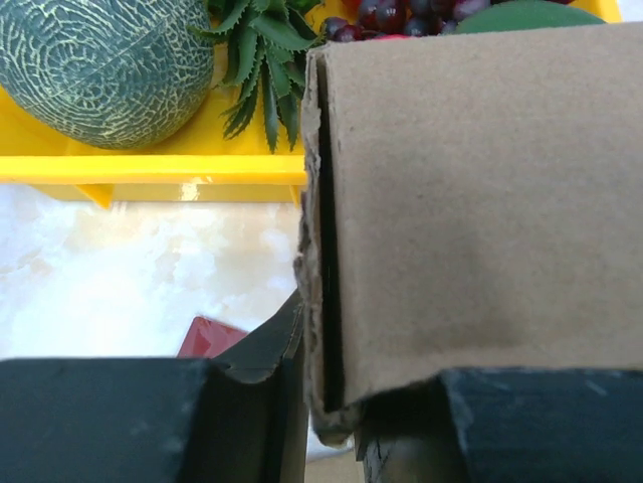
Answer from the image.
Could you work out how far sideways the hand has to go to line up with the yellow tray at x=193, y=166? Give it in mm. 70 millimeters left
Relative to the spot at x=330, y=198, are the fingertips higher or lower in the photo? lower
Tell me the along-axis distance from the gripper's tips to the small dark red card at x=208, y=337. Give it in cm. 2.3 centimeters
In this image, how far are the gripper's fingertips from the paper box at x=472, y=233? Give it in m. 0.094 meters
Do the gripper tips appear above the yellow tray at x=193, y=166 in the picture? no
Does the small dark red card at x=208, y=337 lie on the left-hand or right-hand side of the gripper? left
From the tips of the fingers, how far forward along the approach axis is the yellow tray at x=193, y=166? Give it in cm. 7.6 centimeters
